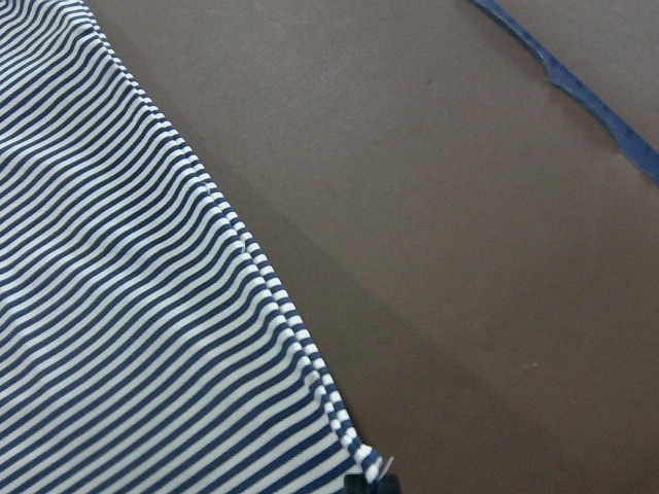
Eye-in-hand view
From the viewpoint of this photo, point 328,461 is 167 mm away.
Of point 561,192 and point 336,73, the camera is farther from point 336,73.
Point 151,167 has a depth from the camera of 221 mm.
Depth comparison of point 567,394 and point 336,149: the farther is point 336,149.
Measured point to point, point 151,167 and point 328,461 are 149 mm apart.
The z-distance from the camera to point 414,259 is 200 mm.
